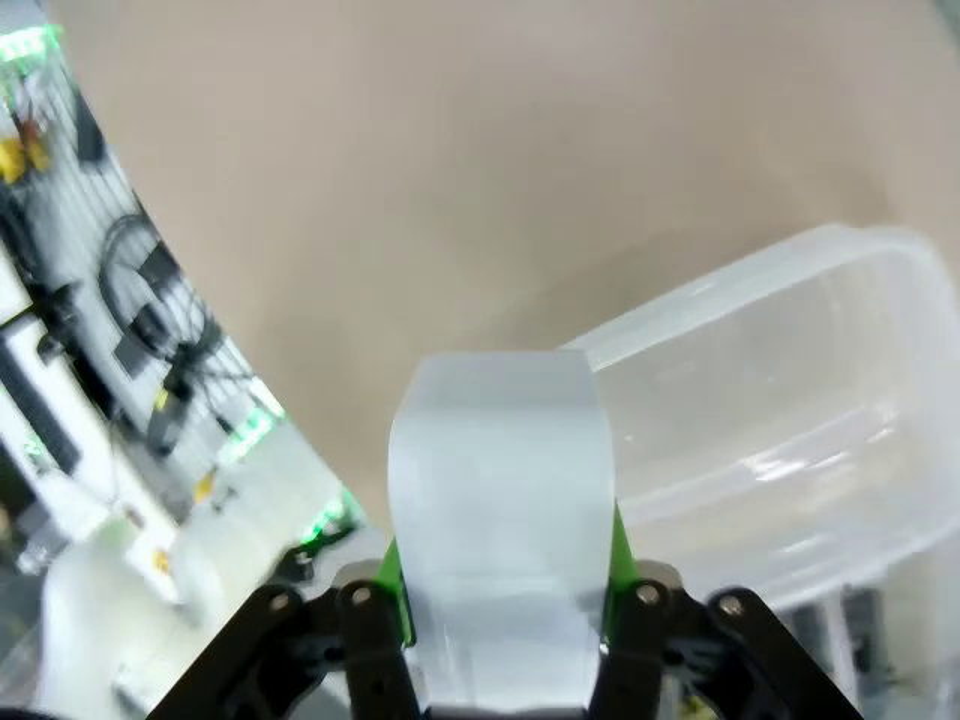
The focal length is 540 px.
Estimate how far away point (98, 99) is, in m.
0.373
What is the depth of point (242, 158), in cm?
36.4
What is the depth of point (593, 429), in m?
0.099
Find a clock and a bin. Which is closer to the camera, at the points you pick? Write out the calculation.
Clock: pixel (503, 512), depth ≈ 10.3 cm
Bin: pixel (780, 407), depth ≈ 33.9 cm
Depths: 10.3 < 33.9
Closer to the camera: clock
